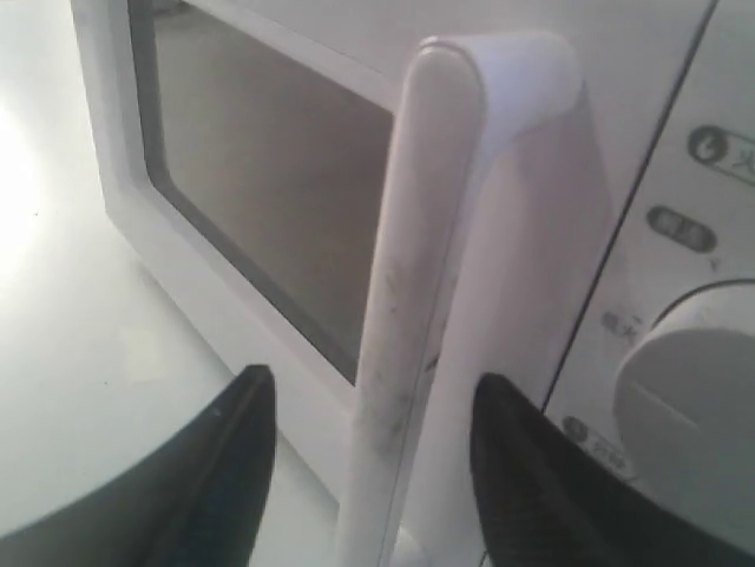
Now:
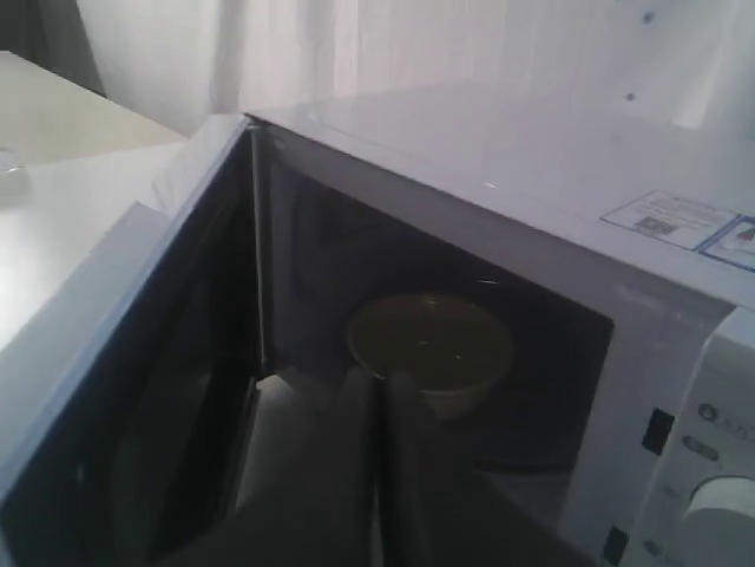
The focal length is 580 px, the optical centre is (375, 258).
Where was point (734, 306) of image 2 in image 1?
out of view
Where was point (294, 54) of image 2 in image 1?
out of view
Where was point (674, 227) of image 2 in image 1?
out of view
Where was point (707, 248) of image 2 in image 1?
out of view
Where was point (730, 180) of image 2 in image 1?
out of view
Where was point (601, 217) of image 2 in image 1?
out of view
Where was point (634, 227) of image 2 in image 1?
out of view
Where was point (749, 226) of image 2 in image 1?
out of view
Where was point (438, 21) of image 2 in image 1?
out of view
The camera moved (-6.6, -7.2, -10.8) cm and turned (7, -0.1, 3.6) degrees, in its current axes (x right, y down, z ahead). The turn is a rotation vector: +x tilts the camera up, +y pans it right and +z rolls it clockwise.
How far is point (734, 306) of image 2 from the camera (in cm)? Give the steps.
In image 1: out of view, so can't triangulate
Depth by eye ~ 22.5 cm
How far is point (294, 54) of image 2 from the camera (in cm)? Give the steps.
In image 1: out of view, so can't triangulate
Depth by eye ~ 106.3 cm
